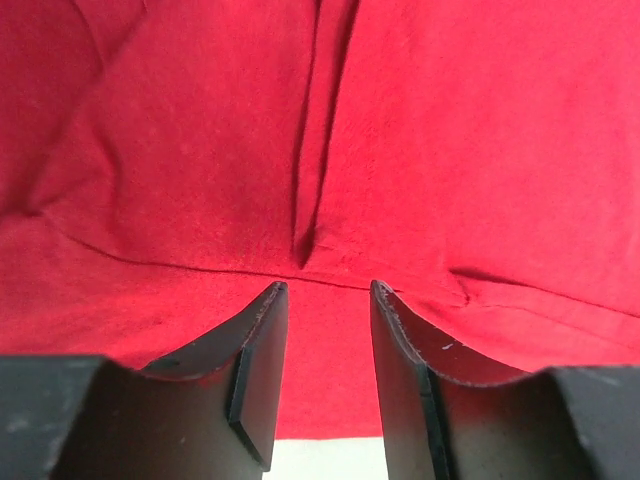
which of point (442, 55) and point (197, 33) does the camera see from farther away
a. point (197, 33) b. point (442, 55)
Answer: b
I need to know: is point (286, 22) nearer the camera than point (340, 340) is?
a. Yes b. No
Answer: a
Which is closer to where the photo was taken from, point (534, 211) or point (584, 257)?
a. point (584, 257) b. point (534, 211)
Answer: b
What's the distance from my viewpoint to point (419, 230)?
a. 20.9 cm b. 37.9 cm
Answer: a
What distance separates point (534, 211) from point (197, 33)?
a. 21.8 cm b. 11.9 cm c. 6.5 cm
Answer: a
